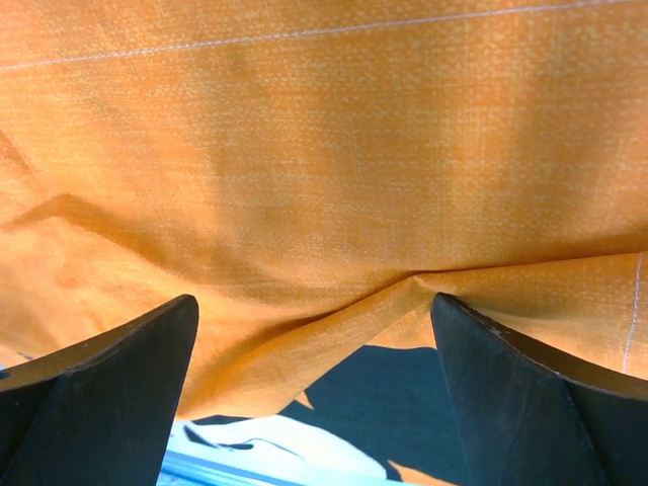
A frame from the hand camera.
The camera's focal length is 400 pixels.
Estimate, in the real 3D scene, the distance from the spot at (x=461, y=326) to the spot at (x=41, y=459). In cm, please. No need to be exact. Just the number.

11

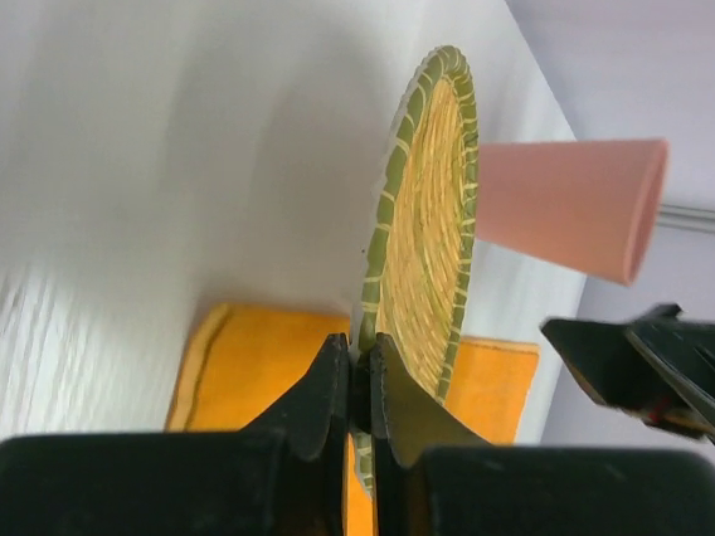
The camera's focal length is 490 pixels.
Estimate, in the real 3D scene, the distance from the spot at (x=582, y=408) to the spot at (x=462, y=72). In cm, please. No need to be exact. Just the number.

80

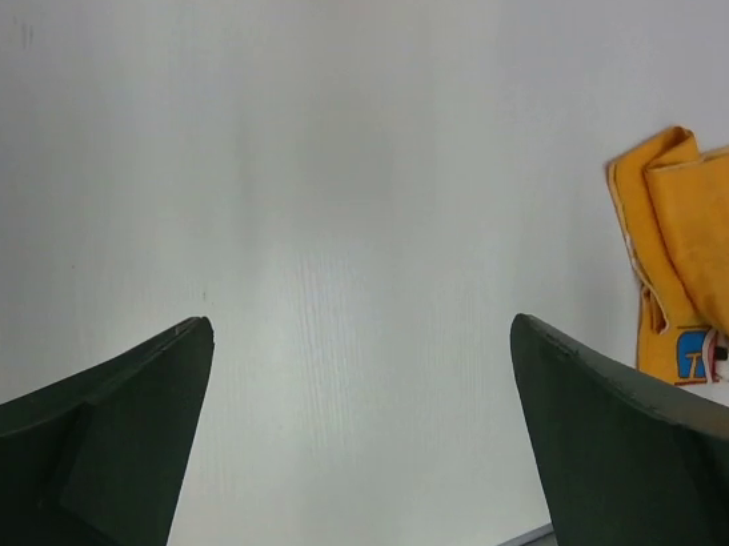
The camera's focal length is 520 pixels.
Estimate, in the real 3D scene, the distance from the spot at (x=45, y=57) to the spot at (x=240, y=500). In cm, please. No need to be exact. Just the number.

33

